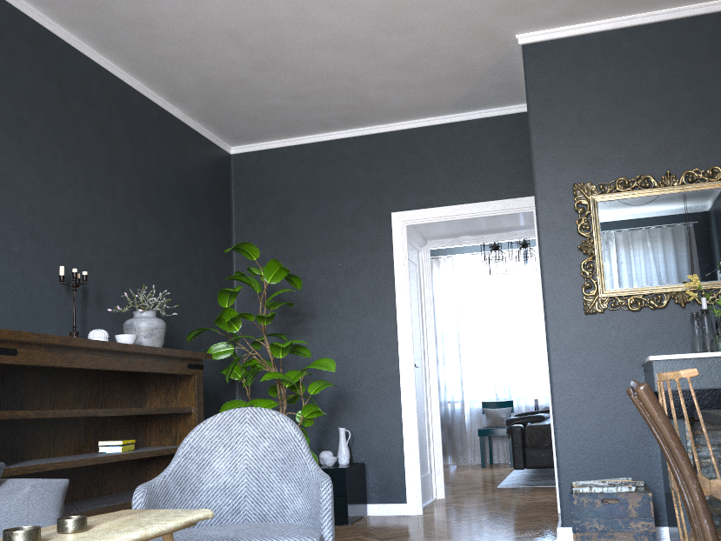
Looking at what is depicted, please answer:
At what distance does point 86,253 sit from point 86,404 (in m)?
0.87

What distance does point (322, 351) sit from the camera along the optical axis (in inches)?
237

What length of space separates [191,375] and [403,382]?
173 centimetres

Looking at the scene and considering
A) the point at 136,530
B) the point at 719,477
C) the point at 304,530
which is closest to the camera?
the point at 136,530

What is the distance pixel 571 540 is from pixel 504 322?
6013mm

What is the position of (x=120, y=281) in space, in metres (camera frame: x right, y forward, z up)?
(-1.48, 4.76, -0.07)

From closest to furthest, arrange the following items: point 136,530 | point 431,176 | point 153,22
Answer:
point 136,530 < point 153,22 < point 431,176

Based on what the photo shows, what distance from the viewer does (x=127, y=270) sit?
4.84 meters

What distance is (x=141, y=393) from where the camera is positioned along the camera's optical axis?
15.7 feet

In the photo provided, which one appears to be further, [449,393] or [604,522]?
[449,393]

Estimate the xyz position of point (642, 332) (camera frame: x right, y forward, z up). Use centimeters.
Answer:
(158, 431, -35)

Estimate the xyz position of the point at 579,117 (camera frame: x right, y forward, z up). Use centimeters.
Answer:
(130, 460, 91)

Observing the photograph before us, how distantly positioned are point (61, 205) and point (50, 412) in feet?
4.36

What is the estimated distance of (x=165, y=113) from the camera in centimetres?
551

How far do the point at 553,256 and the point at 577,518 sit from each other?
152cm

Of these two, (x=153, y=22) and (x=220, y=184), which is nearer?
(x=153, y=22)

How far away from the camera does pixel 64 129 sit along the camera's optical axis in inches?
172

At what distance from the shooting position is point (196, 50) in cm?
477

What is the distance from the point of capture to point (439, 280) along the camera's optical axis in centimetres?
1051

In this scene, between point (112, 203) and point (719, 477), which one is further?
point (112, 203)

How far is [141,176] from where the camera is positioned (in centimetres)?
512

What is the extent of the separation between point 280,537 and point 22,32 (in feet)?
10.3

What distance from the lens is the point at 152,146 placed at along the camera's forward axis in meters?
5.29
